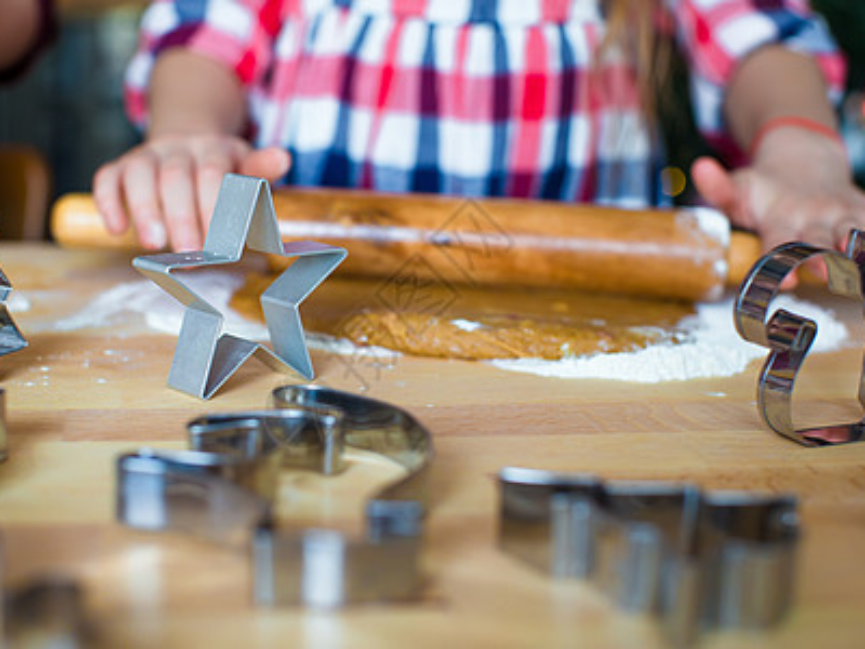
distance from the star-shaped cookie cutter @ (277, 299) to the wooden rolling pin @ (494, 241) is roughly one hundred fifty-six millimetres
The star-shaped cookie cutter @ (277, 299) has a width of eighty millimetres.
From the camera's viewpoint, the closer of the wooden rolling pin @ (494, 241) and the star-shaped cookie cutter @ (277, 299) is the star-shaped cookie cutter.
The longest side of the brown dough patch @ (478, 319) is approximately one hundred ninety-three millimetres.
